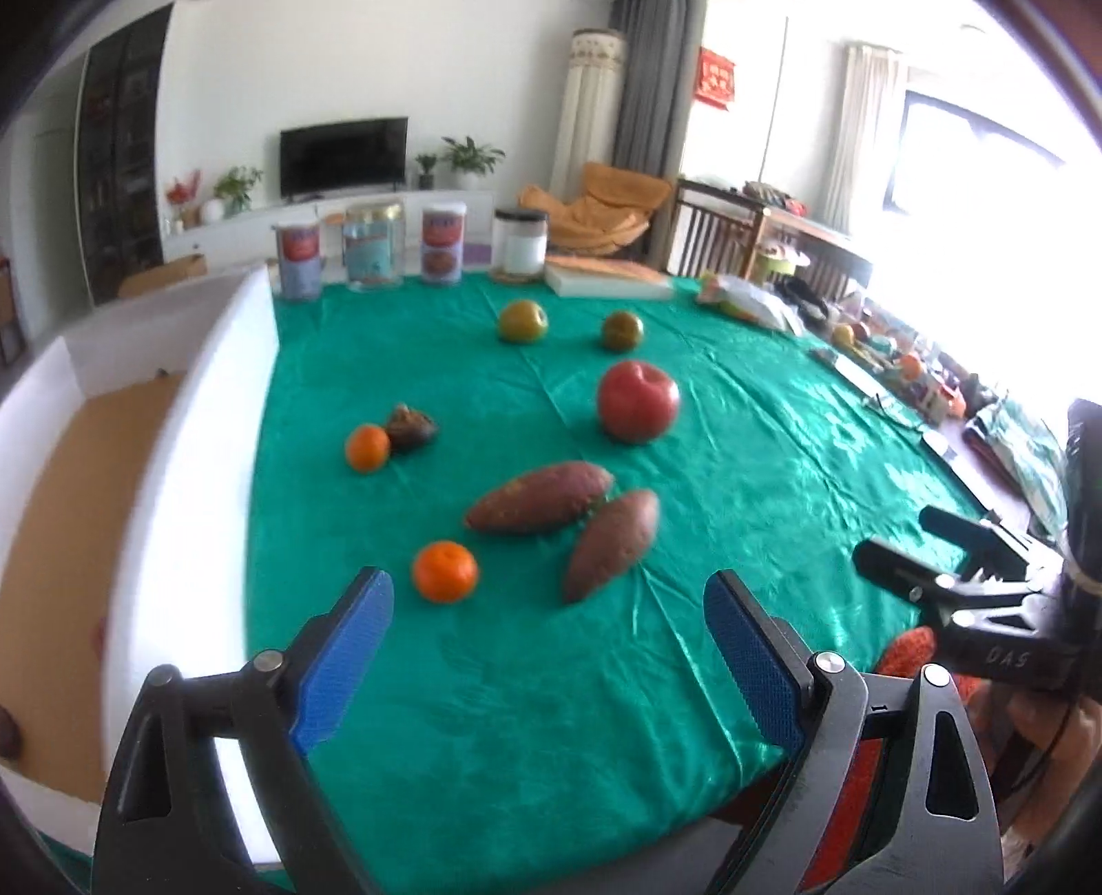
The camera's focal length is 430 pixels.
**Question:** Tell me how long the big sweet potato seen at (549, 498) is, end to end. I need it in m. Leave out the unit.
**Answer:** 0.094

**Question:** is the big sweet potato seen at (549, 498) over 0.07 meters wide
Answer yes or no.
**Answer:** No

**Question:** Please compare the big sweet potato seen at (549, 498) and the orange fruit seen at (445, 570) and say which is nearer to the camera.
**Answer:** orange fruit

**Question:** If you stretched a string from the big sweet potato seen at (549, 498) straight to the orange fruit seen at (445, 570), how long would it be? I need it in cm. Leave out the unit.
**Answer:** 7.3

